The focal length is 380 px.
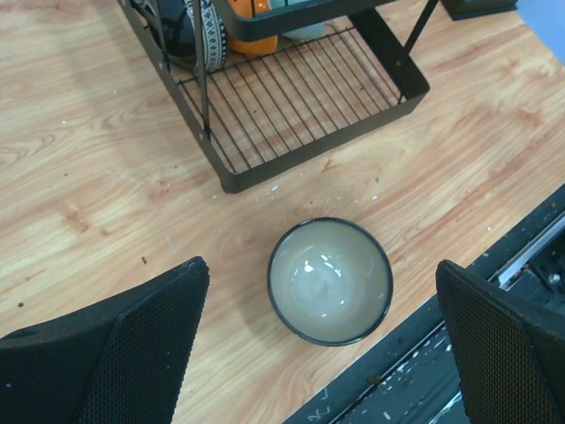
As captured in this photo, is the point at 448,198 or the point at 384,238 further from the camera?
the point at 448,198

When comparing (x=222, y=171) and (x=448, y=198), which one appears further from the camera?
(x=448, y=198)

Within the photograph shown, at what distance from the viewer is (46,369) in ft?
0.218

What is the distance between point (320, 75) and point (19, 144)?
1.188 ft

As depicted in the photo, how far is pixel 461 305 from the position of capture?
4.51 inches

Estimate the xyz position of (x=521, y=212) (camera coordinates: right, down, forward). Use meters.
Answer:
(0.335, 0.000, 0.500)

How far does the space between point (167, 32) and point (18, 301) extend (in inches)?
11.83

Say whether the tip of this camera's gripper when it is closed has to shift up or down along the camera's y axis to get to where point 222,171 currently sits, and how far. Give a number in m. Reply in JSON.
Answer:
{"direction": "up", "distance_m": 0.062}

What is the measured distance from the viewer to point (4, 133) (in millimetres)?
432

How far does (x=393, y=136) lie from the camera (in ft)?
1.676

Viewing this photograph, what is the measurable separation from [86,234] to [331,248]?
0.251 metres

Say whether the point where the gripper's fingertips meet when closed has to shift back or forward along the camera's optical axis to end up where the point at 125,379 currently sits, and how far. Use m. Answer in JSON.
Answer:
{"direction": "back", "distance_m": 0.057}

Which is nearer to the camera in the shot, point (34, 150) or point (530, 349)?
point (530, 349)

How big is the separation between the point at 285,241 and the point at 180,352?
9.86 inches

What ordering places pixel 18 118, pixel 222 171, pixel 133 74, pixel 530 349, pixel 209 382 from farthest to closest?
pixel 133 74
pixel 18 118
pixel 222 171
pixel 209 382
pixel 530 349

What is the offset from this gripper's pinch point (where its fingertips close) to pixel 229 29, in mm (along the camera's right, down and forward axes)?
(-48, -132, 91)

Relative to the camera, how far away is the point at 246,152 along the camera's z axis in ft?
1.538

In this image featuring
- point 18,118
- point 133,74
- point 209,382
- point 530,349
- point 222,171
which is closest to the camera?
point 530,349

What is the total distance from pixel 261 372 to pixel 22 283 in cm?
24.2

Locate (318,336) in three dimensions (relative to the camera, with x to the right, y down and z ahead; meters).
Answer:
(0.035, 0.118, 0.360)

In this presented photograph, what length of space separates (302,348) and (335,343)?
6.5 cm

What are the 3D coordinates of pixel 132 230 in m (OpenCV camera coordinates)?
(-0.155, 0.019, 0.415)

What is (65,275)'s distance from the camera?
1.281 ft

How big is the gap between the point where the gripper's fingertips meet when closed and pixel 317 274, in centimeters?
26.8

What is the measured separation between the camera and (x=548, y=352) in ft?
0.226

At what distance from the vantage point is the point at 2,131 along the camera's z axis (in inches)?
17.04

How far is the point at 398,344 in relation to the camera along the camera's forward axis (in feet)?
1.362
